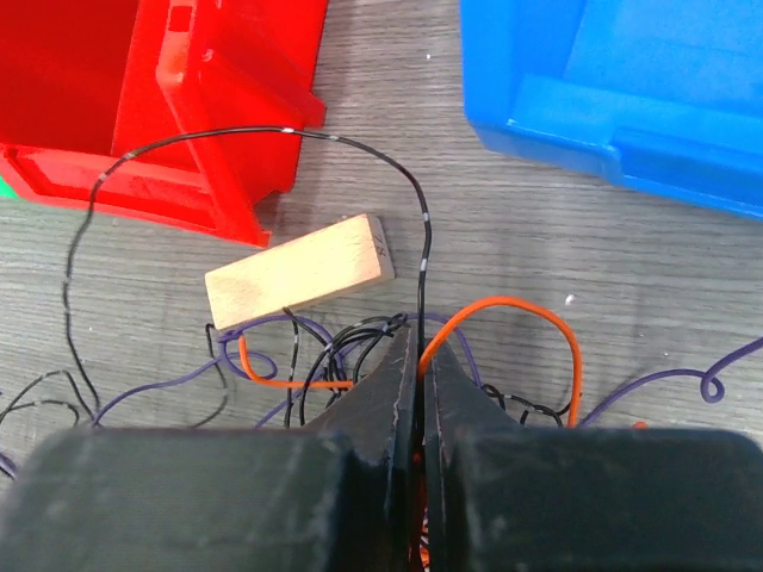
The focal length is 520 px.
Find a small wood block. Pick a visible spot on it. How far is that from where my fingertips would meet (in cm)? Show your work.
Where the fingertips would meet: pixel (420, 346), depth ≈ 14.9 cm
Small wood block: pixel (334, 261), depth ≈ 19.1 cm
Ahead = object depth - fingertip depth = 19.1 - 14.9 = 4.2 cm
Right of the fingertips ≈ -3.3 cm
Down from the fingertips ≈ -2.7 cm
Total distance = √(ahead² + right² + down²) = √(4.2² + (-3.3)² + (-2.7)²) = 6.0 cm
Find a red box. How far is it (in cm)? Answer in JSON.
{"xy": [68, 82], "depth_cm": 22.2}
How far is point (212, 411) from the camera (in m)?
0.221
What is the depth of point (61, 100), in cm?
22.0
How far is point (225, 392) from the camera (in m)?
0.219
